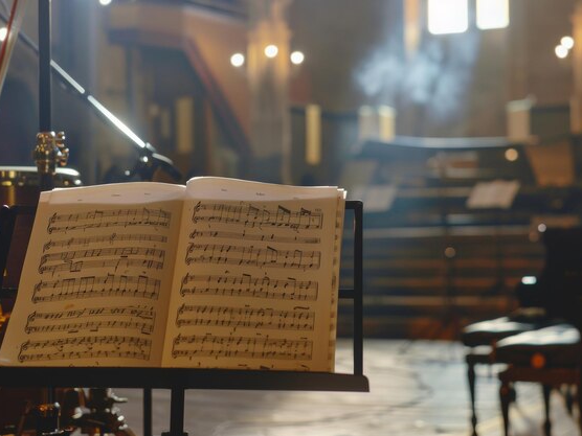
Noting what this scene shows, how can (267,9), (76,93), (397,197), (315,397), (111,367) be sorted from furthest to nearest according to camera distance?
1. (267,9)
2. (397,197)
3. (315,397)
4. (76,93)
5. (111,367)

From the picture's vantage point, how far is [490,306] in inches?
409

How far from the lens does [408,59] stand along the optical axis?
18.5 m

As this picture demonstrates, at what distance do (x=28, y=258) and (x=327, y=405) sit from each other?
13.3ft

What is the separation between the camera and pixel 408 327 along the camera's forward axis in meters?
10.4

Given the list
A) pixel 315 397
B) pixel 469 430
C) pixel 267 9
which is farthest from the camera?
pixel 267 9

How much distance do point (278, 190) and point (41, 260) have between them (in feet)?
1.77

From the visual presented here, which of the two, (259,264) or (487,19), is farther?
(487,19)

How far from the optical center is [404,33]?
61.0 ft

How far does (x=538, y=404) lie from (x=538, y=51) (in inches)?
491

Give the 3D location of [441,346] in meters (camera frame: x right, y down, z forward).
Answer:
(1.49, 1.28, 9.34)

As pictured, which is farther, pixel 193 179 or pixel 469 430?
pixel 469 430

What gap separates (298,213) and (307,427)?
3.26 m

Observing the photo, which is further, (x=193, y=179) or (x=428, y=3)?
(x=428, y=3)

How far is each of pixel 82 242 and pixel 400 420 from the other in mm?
3582

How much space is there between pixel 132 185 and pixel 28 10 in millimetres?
6991

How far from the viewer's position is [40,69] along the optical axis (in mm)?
2680

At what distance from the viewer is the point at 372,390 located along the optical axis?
652 cm

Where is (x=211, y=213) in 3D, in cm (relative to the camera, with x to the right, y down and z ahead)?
(-17, -1, 201)

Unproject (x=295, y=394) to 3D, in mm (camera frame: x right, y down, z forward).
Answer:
(32, 1195, 6379)

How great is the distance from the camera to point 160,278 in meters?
2.01

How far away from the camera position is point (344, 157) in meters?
17.1

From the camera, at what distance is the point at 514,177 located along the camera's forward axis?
1401 cm
